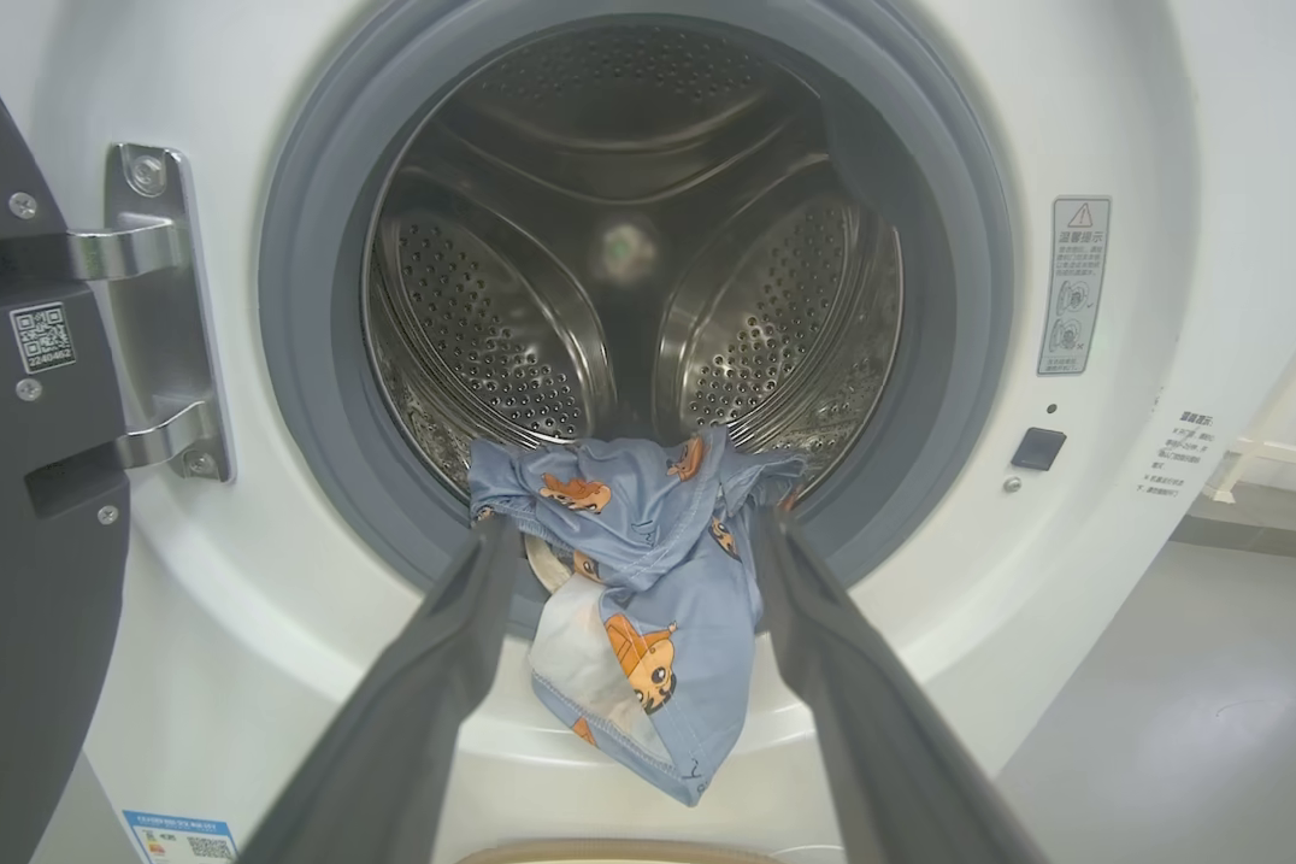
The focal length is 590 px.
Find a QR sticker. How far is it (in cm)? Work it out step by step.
Pixel: (41, 336)
Edges: (35, 306), (51, 369)
Apparent size = sqrt((51 - 35)^2 + (369 - 306)^2) = 65 px
Physical size ≈ 2.0 cm
Depth = focal length * physical size / apparent size = 590 * 2.0 / 65 = 18.2 cm
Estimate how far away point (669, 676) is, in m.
0.294
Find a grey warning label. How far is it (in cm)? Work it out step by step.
Pixel: (1072, 284)
Edges: (1065, 375), (1083, 196)
Apparent size = sqrt((1083 - 1065)^2 + (375 - 196)^2) = 180 px
Physical size ≈ 8.1 cm
Depth = focal length * physical size / apparent size = 590 * 8.1 / 180 = 26.6 cm
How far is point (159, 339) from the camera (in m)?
0.217
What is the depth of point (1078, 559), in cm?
30.3
